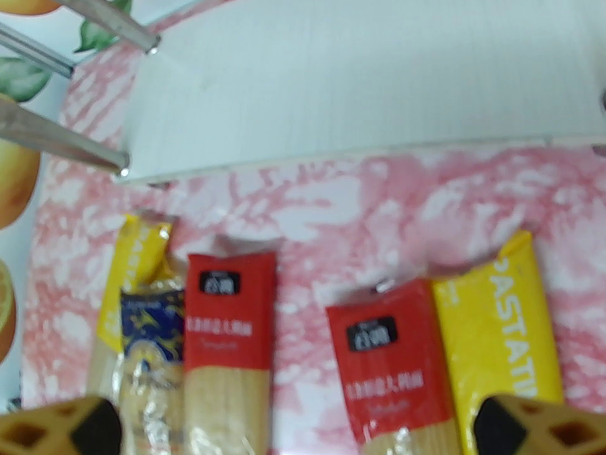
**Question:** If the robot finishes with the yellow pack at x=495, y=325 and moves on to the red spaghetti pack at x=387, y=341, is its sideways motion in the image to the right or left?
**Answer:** left

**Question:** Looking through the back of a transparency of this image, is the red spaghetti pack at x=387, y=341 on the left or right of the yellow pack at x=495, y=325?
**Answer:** right

